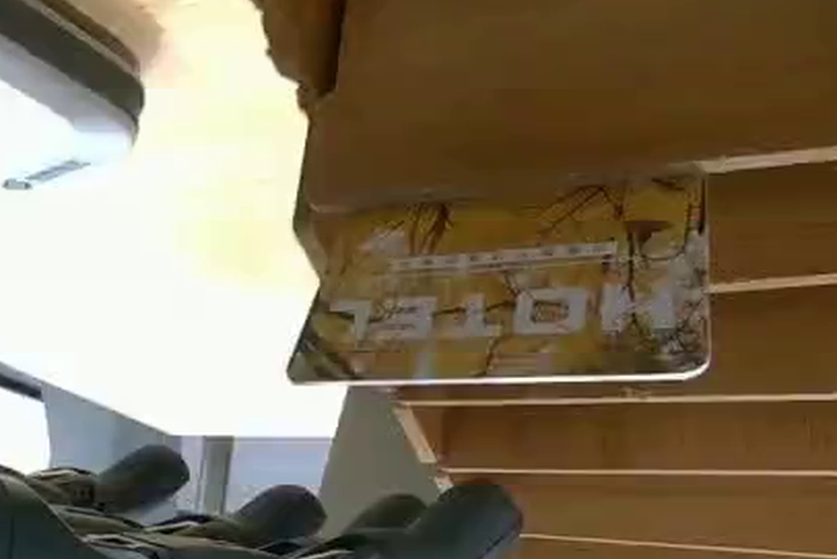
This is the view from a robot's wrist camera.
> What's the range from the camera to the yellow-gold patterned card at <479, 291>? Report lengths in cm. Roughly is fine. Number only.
12
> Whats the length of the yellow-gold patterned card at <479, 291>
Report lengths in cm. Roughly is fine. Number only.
5
